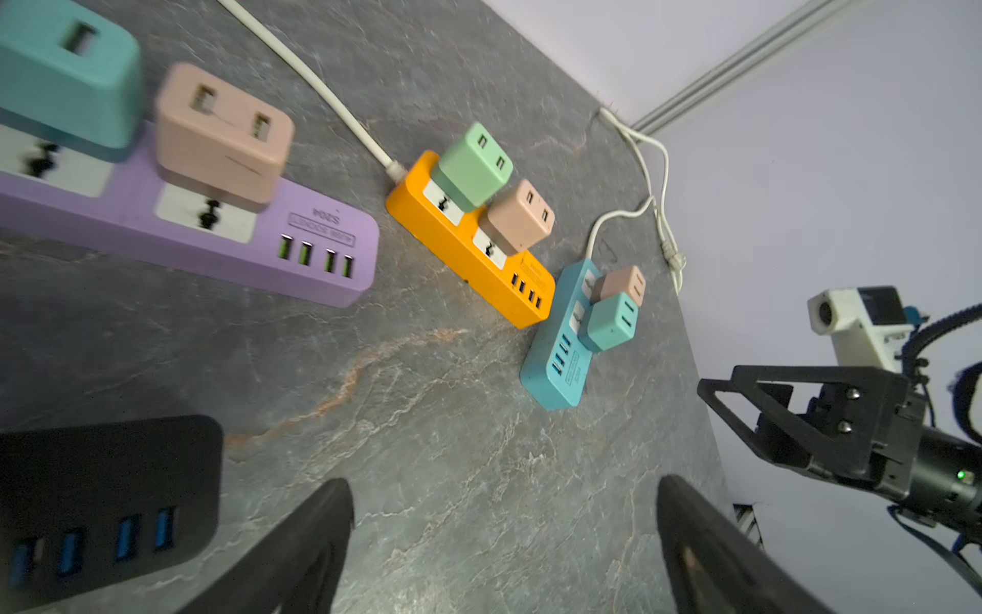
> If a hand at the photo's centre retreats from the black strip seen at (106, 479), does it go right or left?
right
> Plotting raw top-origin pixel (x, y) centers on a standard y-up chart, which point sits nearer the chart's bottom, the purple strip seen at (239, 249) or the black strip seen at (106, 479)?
the purple strip
